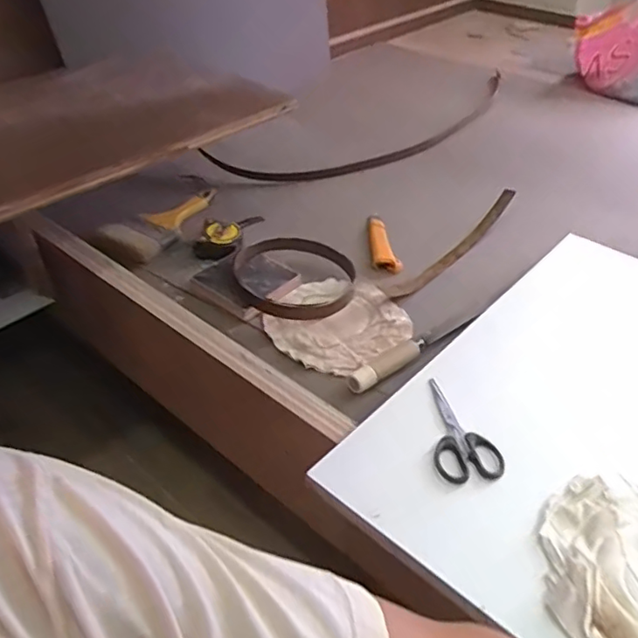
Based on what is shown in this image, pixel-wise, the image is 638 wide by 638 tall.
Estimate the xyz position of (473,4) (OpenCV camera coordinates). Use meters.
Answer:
(0.544, -1.108, 2.073)

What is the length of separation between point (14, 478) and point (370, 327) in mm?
591

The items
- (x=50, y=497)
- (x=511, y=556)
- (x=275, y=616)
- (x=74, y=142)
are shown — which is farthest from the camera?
(x=74, y=142)

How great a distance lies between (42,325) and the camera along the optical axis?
2.913 ft

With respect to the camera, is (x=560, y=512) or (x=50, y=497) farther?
(x=560, y=512)

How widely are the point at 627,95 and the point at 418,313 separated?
112.3 centimetres

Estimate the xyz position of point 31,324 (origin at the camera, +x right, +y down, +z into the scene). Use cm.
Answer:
(-43.4, 0.9, 88.5)

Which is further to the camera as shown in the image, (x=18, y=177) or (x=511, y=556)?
(x=18, y=177)

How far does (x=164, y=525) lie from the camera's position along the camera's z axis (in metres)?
0.249

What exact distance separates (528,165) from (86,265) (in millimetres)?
747

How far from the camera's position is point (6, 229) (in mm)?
874

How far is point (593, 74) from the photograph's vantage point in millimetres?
1507

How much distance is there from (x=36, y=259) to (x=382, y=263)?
546 mm

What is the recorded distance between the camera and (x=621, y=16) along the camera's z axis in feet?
4.636

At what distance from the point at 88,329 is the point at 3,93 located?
366mm

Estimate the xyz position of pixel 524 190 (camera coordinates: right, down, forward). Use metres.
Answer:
(0.352, -0.219, 1.004)

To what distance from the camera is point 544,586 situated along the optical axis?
47.2 cm

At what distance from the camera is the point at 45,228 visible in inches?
35.03

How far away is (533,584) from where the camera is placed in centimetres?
47.4

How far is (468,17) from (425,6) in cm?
16.5

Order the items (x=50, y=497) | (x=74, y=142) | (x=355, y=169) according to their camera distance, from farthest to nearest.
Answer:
(x=355, y=169) > (x=74, y=142) > (x=50, y=497)

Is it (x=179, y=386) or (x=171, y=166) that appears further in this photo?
(x=171, y=166)

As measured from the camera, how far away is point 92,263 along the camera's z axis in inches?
32.10
